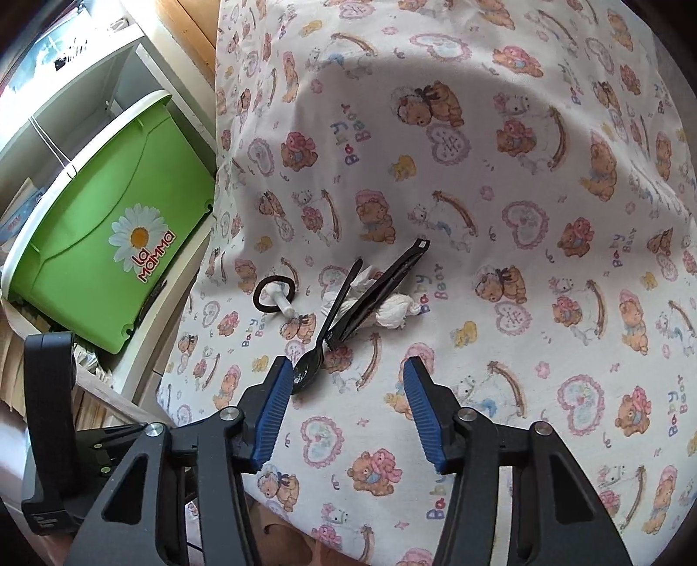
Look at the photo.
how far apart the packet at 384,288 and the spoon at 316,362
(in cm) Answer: 6.9 centimetres
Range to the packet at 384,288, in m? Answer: 0.180 metres
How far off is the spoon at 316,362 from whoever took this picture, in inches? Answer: 7.1 inches
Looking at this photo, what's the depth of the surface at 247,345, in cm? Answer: 23.7 centimetres
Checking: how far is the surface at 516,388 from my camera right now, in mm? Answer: 124 millimetres
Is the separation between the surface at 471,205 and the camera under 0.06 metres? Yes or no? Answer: No
